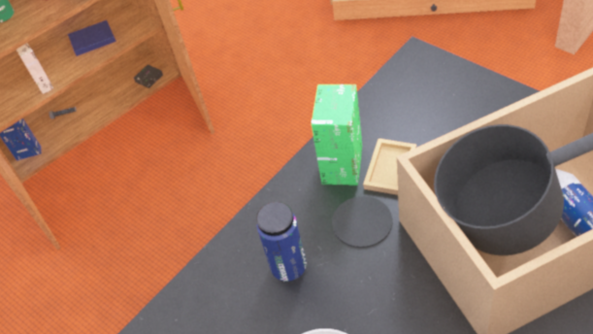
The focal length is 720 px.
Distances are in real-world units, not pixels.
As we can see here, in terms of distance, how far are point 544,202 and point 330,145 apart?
37.8 centimetres

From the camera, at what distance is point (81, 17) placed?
273.5 centimetres

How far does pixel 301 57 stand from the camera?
2896 mm

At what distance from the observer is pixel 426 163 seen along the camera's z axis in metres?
1.116

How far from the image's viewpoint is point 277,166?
2.563 m

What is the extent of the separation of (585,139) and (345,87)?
0.408 meters

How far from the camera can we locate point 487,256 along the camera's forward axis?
3.779 feet

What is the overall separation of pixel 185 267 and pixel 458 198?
18.33 inches

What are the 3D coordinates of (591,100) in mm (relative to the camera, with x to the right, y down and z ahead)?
(495, -112, 1195)

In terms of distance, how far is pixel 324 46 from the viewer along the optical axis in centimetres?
292.1

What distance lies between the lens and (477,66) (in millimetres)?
1424

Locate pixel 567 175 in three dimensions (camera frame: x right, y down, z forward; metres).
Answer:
(0.439, 0.013, 1.156)

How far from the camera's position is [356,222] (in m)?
1.227

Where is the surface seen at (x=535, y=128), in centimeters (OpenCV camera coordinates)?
(39.5, -6.3, 118.1)

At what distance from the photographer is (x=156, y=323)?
3.821 ft
